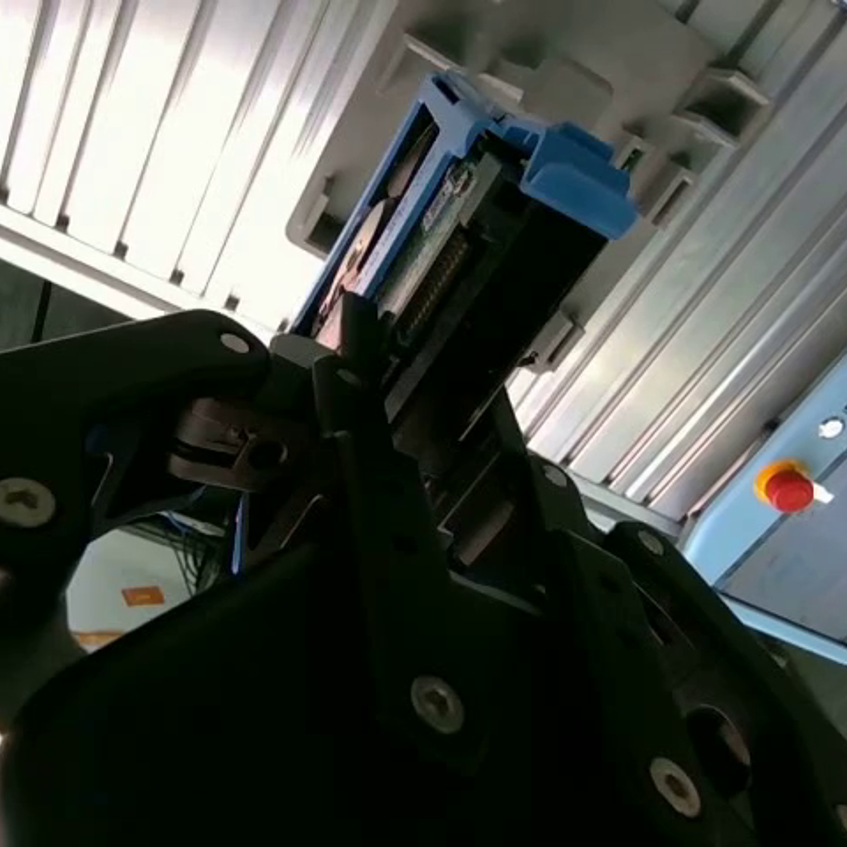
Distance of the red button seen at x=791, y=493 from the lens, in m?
0.478 m
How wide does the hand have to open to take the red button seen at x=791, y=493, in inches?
1.2 in
